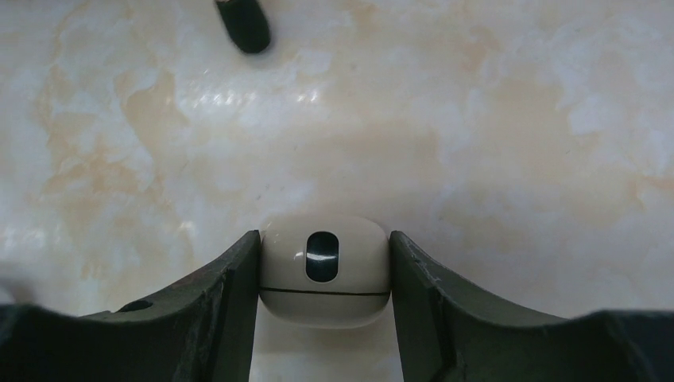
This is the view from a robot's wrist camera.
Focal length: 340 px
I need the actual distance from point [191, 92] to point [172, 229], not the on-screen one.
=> Approximately 0.065 m
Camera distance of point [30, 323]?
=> Approximately 0.036 m
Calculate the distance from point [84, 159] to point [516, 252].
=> Approximately 0.205 m
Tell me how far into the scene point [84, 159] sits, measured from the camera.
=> Approximately 0.161 m
